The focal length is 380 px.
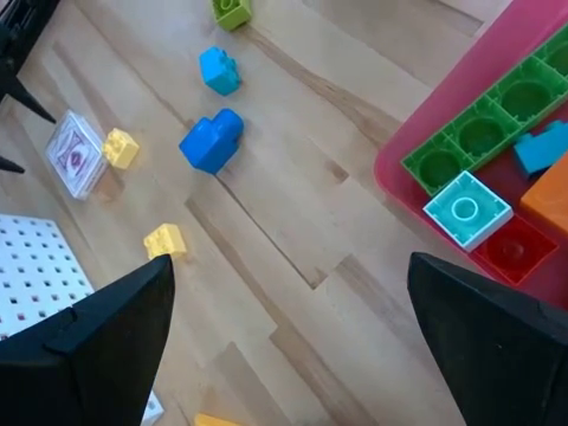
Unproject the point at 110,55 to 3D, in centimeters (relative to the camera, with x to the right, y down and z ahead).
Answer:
(-21.9, -20.0, 47.2)

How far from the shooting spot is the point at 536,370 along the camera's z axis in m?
0.07

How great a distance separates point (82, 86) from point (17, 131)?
0.503 feet

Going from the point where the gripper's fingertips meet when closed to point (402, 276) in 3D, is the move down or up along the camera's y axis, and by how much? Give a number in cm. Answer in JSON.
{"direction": "down", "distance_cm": 2.8}

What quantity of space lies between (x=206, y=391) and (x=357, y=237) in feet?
0.65

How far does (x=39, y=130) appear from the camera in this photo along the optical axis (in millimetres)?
523

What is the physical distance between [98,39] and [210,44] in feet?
0.64

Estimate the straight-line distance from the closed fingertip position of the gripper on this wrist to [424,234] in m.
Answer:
0.20

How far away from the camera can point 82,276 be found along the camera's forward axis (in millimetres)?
431

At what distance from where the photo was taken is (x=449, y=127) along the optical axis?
0.813 ft

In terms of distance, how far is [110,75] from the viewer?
1.529 ft

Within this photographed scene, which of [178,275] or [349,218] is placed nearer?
[349,218]

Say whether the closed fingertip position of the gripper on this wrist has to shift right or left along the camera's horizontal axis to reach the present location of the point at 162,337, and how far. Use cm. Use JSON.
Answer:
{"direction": "left", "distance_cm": 3.5}

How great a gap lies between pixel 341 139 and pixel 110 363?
0.28 meters

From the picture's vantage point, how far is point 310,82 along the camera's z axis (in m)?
0.34

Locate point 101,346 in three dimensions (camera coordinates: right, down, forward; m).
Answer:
(-0.032, 0.023, 0.065)

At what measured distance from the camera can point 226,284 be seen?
1.151 feet

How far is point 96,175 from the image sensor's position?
0.45 metres

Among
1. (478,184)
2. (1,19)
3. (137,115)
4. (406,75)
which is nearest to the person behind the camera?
(478,184)

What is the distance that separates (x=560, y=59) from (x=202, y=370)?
0.35m

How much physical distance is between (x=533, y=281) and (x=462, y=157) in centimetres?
9.0

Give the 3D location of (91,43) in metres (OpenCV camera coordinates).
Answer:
(-0.256, -0.227, 0.495)

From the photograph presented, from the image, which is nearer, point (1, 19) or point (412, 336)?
point (412, 336)

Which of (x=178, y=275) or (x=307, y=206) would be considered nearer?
(x=307, y=206)

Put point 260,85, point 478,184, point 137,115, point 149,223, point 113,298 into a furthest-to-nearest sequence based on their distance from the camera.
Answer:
point 137,115
point 149,223
point 260,85
point 478,184
point 113,298

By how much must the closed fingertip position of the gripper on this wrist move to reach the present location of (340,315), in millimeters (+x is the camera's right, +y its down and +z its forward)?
(39, 61, 191)

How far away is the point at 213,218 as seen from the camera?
1.205ft
